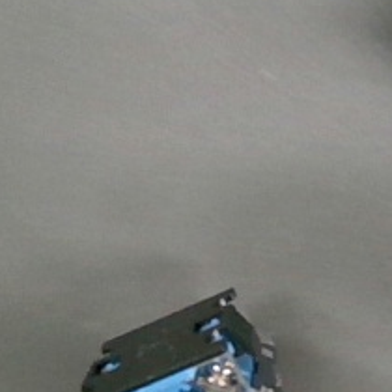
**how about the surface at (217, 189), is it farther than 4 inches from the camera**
yes

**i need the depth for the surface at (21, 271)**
Close to 7.4 inches.

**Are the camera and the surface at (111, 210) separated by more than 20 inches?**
no

